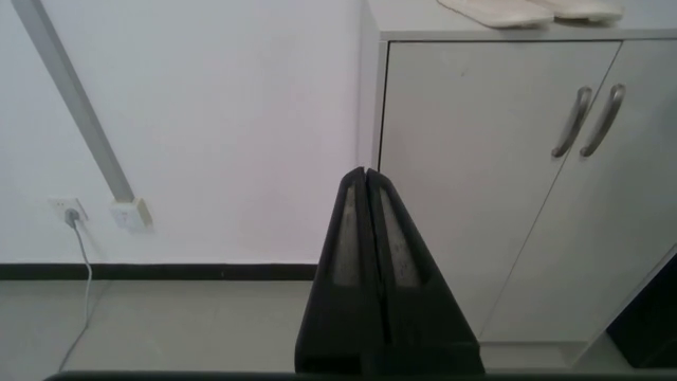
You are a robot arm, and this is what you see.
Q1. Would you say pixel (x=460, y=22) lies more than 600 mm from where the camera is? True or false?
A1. false

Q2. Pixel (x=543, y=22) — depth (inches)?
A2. 12.5 in

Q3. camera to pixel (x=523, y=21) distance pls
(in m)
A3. 0.307 m

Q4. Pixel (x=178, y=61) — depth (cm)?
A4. 56.6 cm

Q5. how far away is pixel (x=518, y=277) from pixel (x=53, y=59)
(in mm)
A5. 805 mm

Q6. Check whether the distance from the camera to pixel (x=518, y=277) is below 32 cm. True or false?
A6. false

